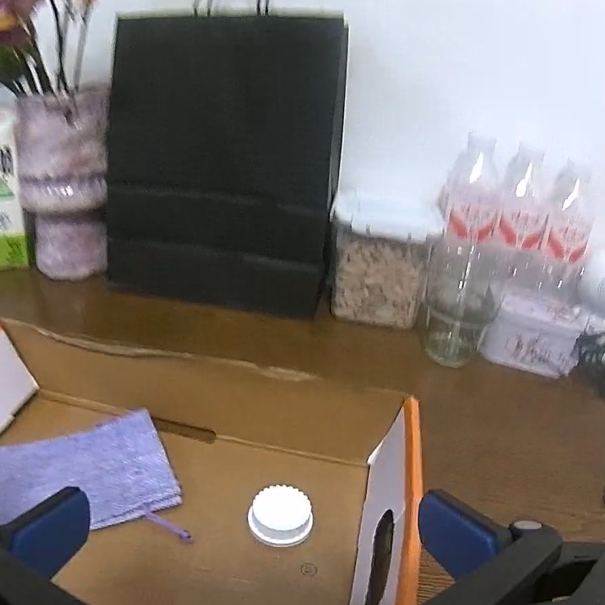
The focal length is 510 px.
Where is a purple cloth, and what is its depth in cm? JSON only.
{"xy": [74, 470], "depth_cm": 33.9}
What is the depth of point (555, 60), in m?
0.431
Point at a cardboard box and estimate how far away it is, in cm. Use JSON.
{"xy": [186, 385], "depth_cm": 37.1}
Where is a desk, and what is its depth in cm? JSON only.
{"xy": [492, 418], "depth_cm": 43.3}
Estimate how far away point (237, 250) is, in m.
0.547
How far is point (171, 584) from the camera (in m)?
0.280
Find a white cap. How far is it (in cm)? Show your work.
Pixel: (280, 516)
Edge pixels: (247, 515), (313, 515)
Apparent size = 313 - 247 = 66 px
Actual size ~ 4.2 cm
Depth = focal length * actual size / apparent size = 510 * 4.2 / 66 = 32.5 cm
